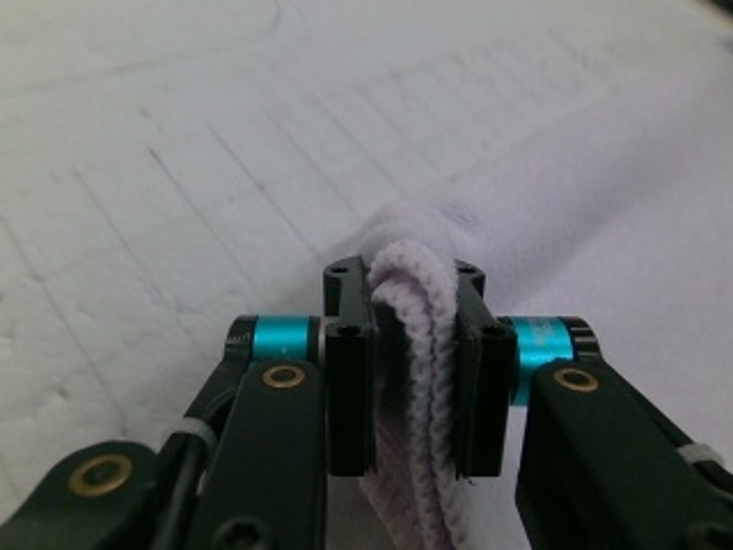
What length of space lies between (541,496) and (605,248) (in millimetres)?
132

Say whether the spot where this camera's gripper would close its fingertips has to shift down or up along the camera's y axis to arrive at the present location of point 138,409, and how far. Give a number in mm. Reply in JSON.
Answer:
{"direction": "down", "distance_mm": 19}

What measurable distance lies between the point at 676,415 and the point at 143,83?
7.06 inches

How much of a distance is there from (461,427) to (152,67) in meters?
0.138

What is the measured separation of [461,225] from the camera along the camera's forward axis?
0.496 feet

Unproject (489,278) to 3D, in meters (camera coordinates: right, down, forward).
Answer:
(0.035, 0.001, 0.143)

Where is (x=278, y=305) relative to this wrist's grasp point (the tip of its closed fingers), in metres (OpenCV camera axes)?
(-0.027, 0.000, 0.007)

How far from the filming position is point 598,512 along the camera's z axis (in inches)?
2.06

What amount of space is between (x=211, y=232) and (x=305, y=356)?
0.059 meters

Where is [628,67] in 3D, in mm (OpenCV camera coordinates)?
(139, -110, 266)

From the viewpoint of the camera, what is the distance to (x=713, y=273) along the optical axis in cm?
19.0

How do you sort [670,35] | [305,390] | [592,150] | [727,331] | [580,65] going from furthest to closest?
[670,35]
[580,65]
[592,150]
[727,331]
[305,390]

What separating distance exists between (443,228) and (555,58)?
156mm

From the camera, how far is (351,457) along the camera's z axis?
0.258 ft

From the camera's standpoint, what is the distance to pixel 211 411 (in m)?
0.068

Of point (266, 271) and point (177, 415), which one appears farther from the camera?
point (266, 271)

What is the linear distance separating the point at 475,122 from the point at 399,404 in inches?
5.31

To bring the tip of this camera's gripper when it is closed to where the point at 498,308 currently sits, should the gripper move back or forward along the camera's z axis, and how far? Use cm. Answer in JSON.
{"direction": "forward", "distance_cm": 2.9}

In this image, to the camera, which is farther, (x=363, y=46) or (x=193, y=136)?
(x=363, y=46)

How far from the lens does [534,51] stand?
0.240 meters

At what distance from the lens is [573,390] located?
0.225 feet

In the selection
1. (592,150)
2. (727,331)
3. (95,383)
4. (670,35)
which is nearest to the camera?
(95,383)

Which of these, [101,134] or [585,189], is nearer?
[101,134]

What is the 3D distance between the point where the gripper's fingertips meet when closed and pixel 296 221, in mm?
41

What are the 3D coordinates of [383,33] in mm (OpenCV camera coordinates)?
(7, -99, 204)

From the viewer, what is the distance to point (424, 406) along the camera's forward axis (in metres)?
0.085

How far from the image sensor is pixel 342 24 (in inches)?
7.79
